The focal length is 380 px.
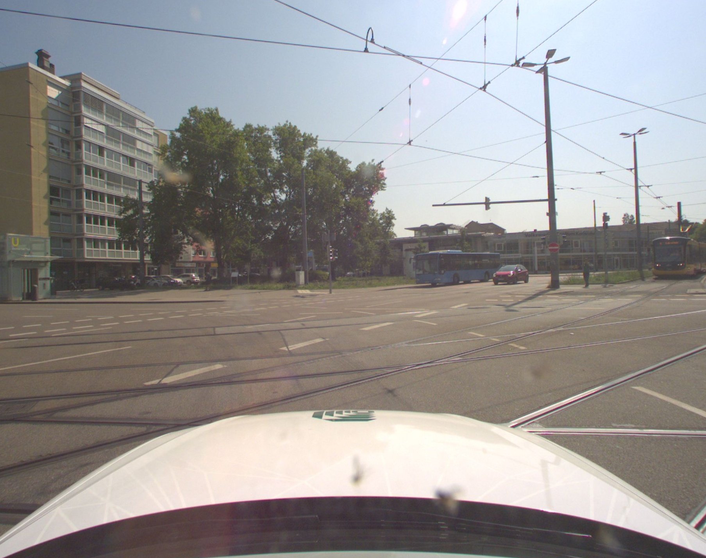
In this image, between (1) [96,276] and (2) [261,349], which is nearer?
(2) [261,349]

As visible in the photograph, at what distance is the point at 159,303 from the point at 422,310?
48.5 ft

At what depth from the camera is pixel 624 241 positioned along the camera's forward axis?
233 feet

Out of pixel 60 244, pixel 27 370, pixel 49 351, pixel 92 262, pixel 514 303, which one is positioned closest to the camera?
pixel 27 370

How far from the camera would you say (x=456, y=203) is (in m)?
27.3

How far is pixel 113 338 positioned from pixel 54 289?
23.0m

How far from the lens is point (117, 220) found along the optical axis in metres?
39.1

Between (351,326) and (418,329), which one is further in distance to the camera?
(351,326)

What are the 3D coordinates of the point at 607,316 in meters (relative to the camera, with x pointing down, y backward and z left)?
(1.04, -11.21, -7.28)

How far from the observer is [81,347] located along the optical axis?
8.26 m

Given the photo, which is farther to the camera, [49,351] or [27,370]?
[49,351]

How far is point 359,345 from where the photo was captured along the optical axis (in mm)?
7723

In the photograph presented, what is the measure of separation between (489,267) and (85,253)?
4325 centimetres

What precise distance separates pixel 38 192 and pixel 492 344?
4659 cm

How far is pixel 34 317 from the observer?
1374cm

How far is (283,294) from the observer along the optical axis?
2532 cm

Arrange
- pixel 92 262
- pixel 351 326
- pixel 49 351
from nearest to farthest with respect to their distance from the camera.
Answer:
pixel 49 351, pixel 351 326, pixel 92 262

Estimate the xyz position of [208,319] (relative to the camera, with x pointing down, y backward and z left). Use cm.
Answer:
(130, -1248, 482)

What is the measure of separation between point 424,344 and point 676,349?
166 inches

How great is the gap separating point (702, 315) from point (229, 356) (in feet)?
40.4

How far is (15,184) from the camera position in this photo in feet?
120

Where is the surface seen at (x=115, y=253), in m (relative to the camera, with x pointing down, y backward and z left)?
(-3.03, -44.86, 28.81)

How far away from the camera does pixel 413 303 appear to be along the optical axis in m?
15.8
